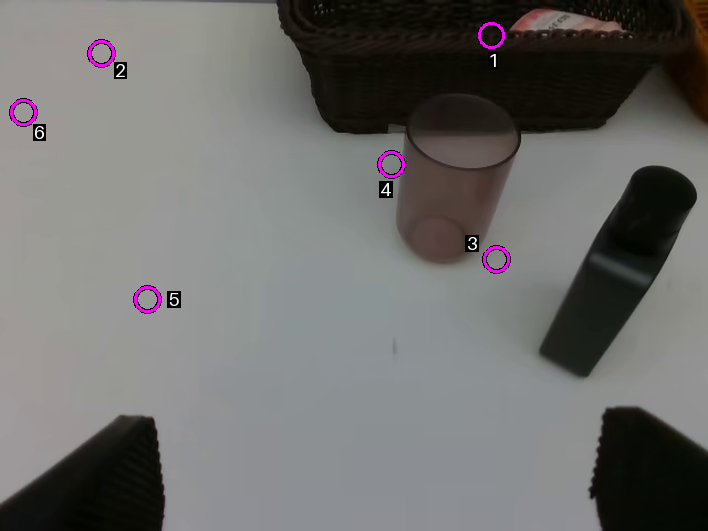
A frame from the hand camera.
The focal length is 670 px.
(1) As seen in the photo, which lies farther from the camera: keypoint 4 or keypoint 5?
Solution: keypoint 4
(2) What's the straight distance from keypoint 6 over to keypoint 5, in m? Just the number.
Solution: 0.208
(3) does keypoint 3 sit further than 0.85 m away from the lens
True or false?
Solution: false
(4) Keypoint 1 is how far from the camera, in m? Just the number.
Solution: 0.444
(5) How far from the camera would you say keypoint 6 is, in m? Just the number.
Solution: 0.520
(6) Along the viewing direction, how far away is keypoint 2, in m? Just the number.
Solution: 0.570
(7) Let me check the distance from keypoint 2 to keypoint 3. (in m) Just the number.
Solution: 0.372
